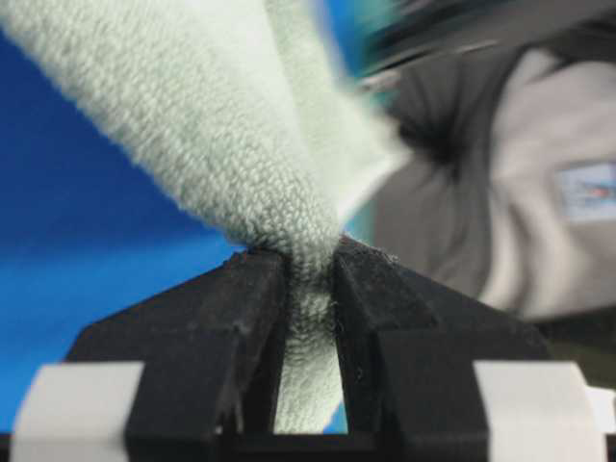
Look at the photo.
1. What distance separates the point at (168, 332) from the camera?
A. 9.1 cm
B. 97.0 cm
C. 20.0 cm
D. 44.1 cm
A
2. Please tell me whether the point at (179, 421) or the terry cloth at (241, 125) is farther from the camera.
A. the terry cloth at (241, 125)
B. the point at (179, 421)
A
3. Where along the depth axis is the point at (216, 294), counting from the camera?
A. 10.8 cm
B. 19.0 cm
A
